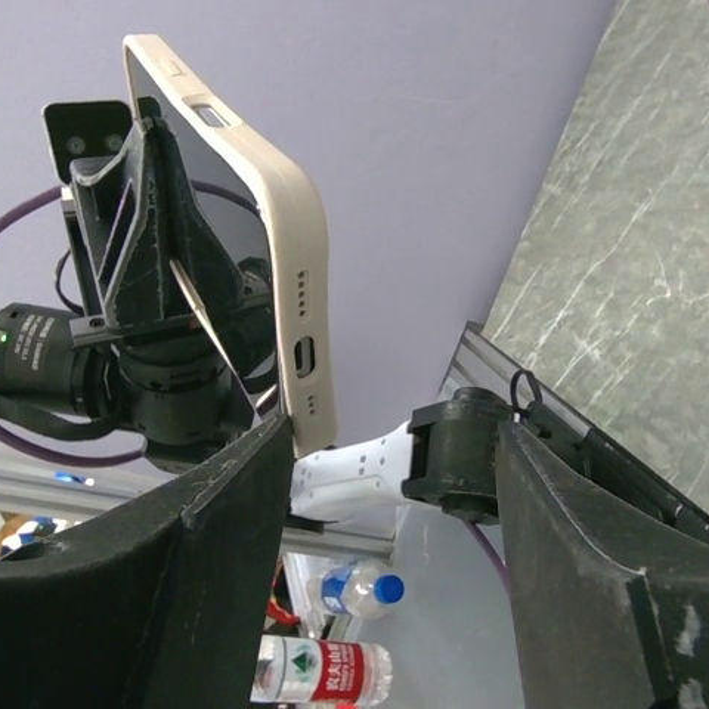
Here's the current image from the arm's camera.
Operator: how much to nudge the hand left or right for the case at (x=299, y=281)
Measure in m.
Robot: left 0.018 metres
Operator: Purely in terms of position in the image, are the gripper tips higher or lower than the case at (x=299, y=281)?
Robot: lower
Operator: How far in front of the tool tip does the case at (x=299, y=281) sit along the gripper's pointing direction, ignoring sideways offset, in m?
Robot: 0.012 metres
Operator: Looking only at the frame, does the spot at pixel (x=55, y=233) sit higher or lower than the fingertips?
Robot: higher
